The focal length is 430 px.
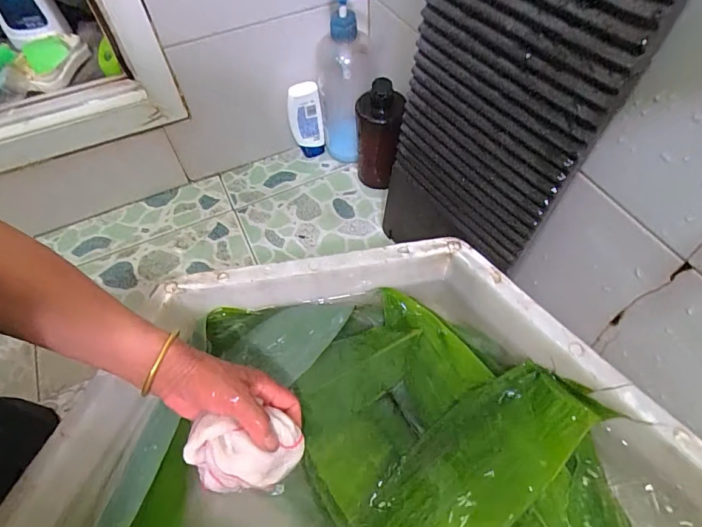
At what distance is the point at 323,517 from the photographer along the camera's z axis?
0.386 meters

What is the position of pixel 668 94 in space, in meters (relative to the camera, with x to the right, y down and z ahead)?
(0.207, -0.111, 0.280)

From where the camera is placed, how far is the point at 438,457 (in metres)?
0.391

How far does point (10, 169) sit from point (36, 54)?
0.219 m

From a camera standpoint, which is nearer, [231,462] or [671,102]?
[671,102]

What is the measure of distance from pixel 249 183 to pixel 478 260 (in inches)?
16.39

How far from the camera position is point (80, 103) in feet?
1.897

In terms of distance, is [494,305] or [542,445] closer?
[542,445]

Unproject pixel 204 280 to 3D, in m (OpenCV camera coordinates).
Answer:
(-0.158, 0.018, 0.455)

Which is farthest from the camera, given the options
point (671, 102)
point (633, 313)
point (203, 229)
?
point (203, 229)

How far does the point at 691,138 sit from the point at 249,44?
583 millimetres

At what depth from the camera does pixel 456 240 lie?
1.546 ft

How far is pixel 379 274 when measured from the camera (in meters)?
0.472

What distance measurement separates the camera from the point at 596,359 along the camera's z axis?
393mm

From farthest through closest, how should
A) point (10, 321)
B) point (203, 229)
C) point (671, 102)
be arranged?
point (203, 229), point (10, 321), point (671, 102)

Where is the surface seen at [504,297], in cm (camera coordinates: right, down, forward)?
(15.5, 3.4, 43.3)

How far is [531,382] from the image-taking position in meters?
0.417

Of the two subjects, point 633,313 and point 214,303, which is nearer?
point 633,313

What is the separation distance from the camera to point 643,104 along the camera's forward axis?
0.296 meters

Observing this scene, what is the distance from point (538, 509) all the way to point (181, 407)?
1.033 feet

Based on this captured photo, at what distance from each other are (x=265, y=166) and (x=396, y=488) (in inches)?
21.14

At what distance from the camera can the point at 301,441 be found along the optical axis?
383 mm

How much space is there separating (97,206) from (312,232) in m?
0.336
